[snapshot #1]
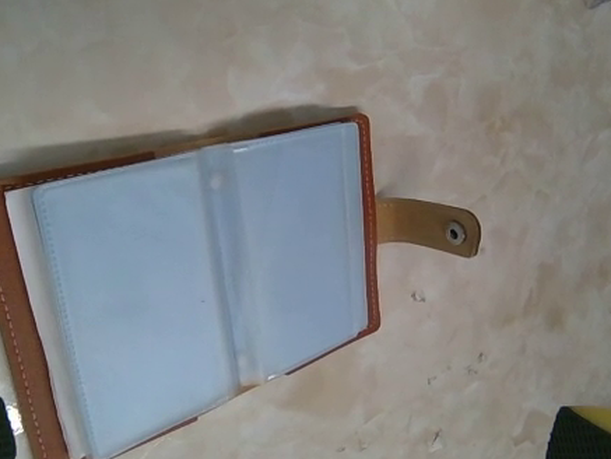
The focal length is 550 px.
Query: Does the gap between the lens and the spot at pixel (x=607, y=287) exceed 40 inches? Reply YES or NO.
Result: NO
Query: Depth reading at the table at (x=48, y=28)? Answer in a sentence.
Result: The photo places the table at (x=48, y=28) at a depth of 6.3 inches.
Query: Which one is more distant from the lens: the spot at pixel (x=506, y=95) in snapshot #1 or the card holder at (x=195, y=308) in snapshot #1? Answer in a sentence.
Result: Of the two, the spot at pixel (x=506, y=95) in snapshot #1 and the card holder at (x=195, y=308) in snapshot #1, the farther is the spot at pixel (x=506, y=95) in snapshot #1.
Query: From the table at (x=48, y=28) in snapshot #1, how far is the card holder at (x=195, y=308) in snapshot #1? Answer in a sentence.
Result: As the crow flies, the table at (x=48, y=28) in snapshot #1 to the card holder at (x=195, y=308) in snapshot #1 is 4.0 inches.
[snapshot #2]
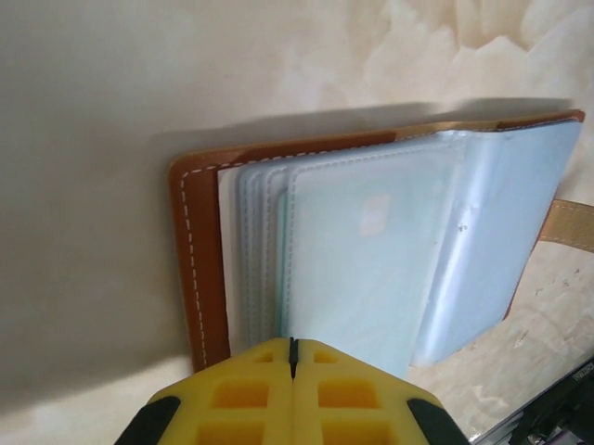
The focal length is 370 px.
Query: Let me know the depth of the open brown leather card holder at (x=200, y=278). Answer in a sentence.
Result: From the look of it, the open brown leather card holder at (x=200, y=278) is 3.2 inches from the camera.
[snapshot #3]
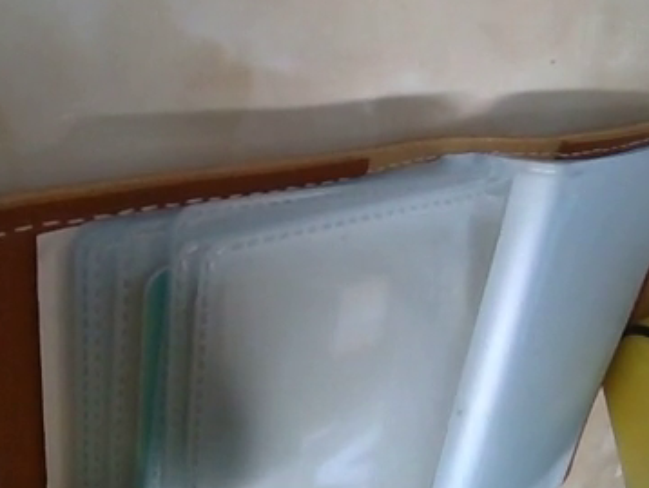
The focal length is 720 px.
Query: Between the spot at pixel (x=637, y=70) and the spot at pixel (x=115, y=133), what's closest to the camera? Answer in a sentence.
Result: Of the spot at pixel (x=115, y=133) and the spot at pixel (x=637, y=70), the one nearer the lens is the spot at pixel (x=115, y=133).
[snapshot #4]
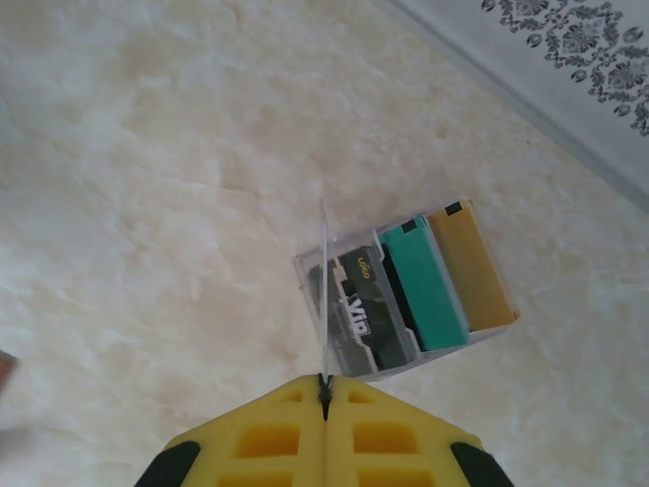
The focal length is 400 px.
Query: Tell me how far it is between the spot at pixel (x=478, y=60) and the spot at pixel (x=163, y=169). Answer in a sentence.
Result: Going straight from the spot at pixel (x=478, y=60) to the spot at pixel (x=163, y=169) covers 13.7 inches.
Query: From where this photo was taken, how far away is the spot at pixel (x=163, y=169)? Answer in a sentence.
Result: The spot at pixel (x=163, y=169) is at a depth of 12.2 inches.
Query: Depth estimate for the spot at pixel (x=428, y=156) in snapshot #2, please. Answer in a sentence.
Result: The z-distance from the camera to the spot at pixel (x=428, y=156) in snapshot #2 is 3.7 inches.
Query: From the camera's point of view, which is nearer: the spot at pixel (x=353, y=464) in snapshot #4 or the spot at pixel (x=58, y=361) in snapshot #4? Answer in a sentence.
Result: Between the spot at pixel (x=353, y=464) in snapshot #4 and the spot at pixel (x=58, y=361) in snapshot #4, the lens is nearest to the spot at pixel (x=353, y=464) in snapshot #4.
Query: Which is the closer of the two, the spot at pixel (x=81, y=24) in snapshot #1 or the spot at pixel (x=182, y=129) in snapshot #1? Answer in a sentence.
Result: Of the spot at pixel (x=81, y=24) in snapshot #1 and the spot at pixel (x=182, y=129) in snapshot #1, the one in front from the camera's view is the spot at pixel (x=81, y=24) in snapshot #1.
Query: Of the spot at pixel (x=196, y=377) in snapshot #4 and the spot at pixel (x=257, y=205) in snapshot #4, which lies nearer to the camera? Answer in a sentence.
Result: Comparing the spot at pixel (x=196, y=377) in snapshot #4 with the spot at pixel (x=257, y=205) in snapshot #4, the nearer to the camera is the spot at pixel (x=196, y=377) in snapshot #4.
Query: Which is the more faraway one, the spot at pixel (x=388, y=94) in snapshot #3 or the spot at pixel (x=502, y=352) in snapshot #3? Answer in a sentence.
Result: Given the spot at pixel (x=388, y=94) in snapshot #3 and the spot at pixel (x=502, y=352) in snapshot #3, the farther one from the lens is the spot at pixel (x=502, y=352) in snapshot #3.
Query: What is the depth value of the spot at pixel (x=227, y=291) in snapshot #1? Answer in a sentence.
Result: Along the camera's viewing axis, the spot at pixel (x=227, y=291) in snapshot #1 is 8.0 inches out.
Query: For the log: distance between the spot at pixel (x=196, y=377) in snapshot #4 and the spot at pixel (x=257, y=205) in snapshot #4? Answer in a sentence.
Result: The distance of the spot at pixel (x=196, y=377) in snapshot #4 from the spot at pixel (x=257, y=205) in snapshot #4 is about 5.4 inches.
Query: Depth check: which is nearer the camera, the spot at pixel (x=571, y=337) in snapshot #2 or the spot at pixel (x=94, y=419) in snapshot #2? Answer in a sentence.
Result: Of the spot at pixel (x=571, y=337) in snapshot #2 and the spot at pixel (x=94, y=419) in snapshot #2, the lower depth value goes to the spot at pixel (x=94, y=419) in snapshot #2.
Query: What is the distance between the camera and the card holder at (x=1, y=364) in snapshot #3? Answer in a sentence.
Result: Seen from the camera, the card holder at (x=1, y=364) in snapshot #3 lies at a depth of 3.0 inches.
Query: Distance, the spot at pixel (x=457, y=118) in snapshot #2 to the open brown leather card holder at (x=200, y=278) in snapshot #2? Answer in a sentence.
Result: Between the spot at pixel (x=457, y=118) in snapshot #2 and the open brown leather card holder at (x=200, y=278) in snapshot #2, the distance is 3.5 inches.
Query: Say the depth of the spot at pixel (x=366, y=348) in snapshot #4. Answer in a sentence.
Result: The camera sees the spot at pixel (x=366, y=348) in snapshot #4 at a depth of 11.3 inches.
